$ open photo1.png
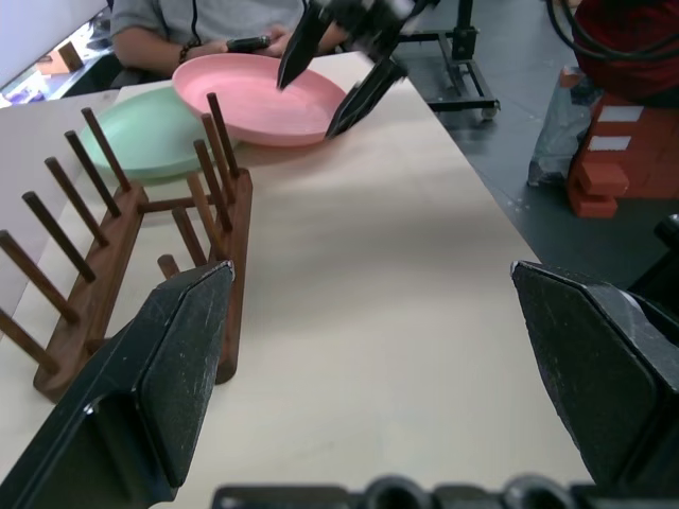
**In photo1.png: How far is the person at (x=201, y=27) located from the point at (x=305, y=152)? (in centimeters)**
66.1

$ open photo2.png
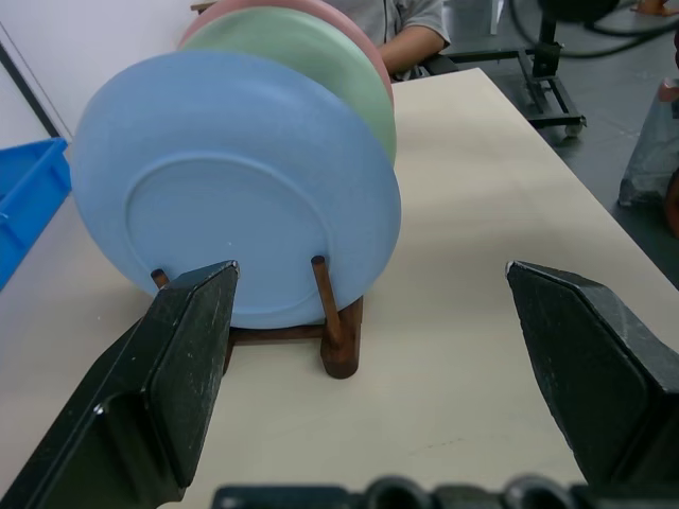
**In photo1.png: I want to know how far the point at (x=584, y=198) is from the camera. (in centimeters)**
124.1

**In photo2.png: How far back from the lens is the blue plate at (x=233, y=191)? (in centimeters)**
20.5

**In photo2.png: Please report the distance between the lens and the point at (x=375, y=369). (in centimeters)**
28.4

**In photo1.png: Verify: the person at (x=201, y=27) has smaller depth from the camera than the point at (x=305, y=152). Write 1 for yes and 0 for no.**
0

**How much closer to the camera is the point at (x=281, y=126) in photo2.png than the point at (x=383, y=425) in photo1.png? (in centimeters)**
5.1

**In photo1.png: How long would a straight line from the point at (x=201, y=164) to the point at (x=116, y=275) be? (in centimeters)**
11.2

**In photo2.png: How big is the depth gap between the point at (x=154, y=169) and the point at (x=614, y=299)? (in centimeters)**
12.5

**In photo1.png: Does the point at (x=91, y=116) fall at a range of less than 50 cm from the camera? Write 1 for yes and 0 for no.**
1

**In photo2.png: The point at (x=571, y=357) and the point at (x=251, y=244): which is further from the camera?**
point at (x=251, y=244)

